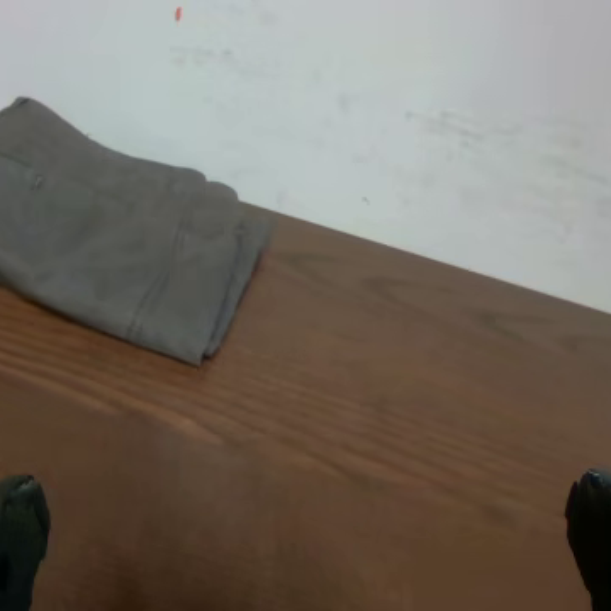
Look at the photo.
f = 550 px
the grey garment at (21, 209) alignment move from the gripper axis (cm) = 21 left / 4 down
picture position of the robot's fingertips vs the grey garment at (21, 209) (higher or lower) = lower
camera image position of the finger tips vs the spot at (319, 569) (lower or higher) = higher
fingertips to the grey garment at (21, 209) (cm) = 39
